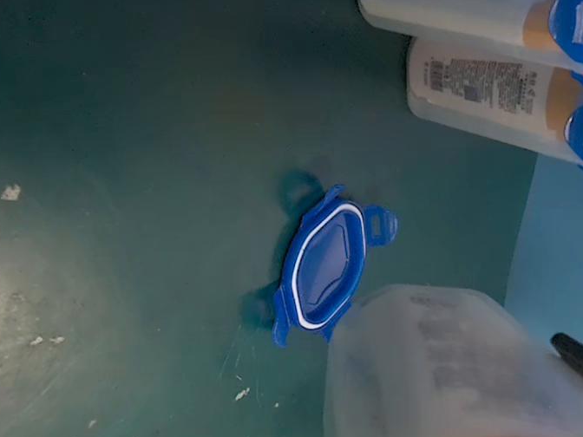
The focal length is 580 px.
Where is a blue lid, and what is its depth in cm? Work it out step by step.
Position in the image: (337, 233)
Opposite edges: (274, 342), (360, 208)
Span in the image = sqrt((360 - 274)^2 + (342 - 208)^2) = 159 px
Physical span ≈ 9.9 cm
Depth = focal length * physical span / span in the image = 580 * 9.9 / 159 = 36.1 cm
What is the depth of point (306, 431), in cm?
44.0
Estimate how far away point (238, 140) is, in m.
0.288
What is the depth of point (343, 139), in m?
0.362
